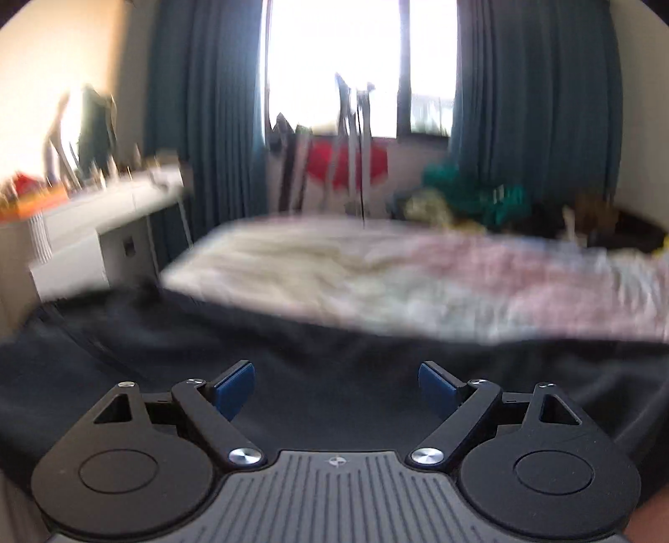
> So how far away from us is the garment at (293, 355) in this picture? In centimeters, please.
27.2 cm
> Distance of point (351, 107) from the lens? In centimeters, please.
112.1 cm
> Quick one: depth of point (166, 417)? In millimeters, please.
83 mm
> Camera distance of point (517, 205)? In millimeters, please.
1255 mm
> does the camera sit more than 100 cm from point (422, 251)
nope
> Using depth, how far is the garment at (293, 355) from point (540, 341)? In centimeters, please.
24.4 cm
